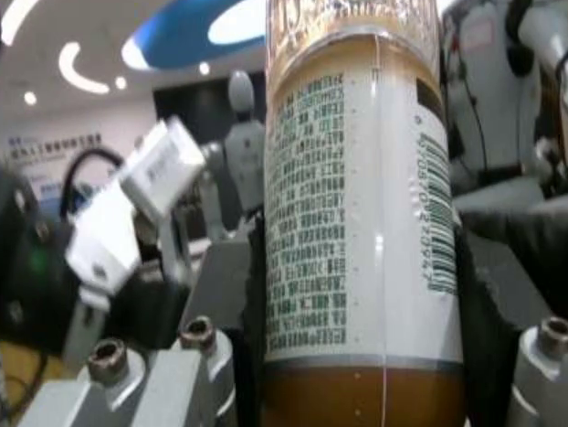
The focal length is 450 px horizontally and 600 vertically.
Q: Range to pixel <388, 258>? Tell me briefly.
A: 4.2in, roughly.
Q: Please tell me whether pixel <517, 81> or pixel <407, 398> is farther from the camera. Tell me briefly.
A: Pixel <517, 81> is the more distant one.
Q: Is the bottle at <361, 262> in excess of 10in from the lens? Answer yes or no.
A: no
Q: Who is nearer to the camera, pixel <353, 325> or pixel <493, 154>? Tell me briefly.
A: Pixel <353, 325> is in front.
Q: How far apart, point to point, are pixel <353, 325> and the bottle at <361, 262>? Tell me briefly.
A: Estimated: 0.5in.
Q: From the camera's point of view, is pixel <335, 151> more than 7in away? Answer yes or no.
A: no
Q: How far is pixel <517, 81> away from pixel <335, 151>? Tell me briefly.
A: Best guess: 53.4in.
